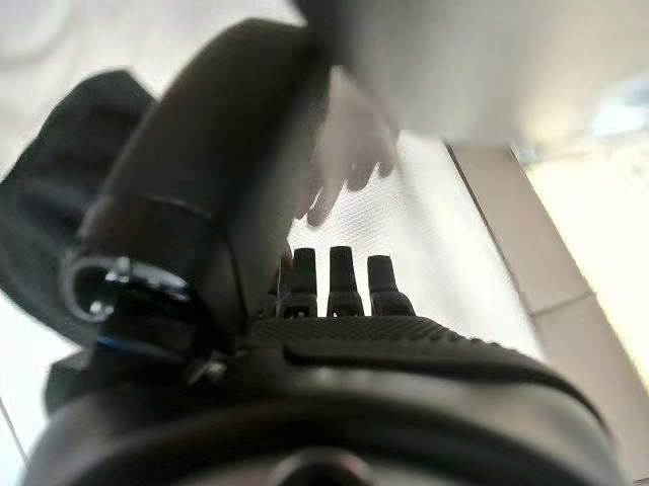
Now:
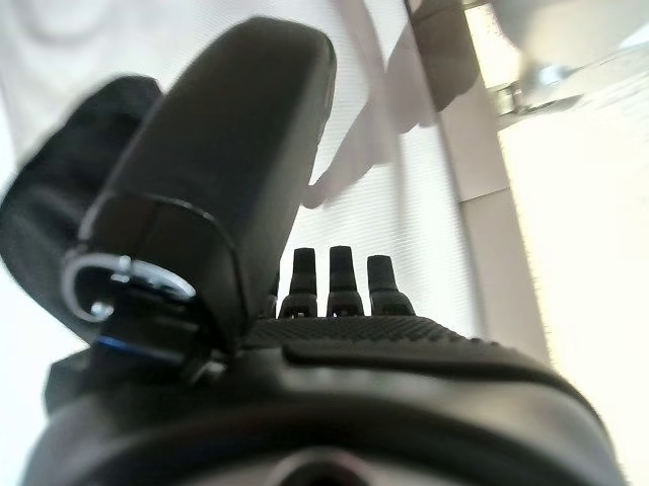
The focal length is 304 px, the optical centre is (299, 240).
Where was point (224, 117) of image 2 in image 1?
on the gripper
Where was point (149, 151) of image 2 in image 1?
on the gripper
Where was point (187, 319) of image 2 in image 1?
on the gripper
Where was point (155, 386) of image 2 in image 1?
on the gripper
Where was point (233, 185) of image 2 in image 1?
on the gripper
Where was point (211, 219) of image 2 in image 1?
on the gripper
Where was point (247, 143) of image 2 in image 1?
on the gripper
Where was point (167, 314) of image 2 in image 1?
on the gripper
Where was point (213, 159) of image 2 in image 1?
on the gripper
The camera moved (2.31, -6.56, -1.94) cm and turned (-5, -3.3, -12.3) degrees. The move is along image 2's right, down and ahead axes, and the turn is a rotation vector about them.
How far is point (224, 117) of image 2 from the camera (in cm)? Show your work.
Same point in image 1: it moves with the camera, so can't triangulate
Depth ≈ 6.2 cm
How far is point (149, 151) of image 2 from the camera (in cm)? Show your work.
Same point in image 1: it moves with the camera, so can't triangulate
Depth ≈ 5.7 cm
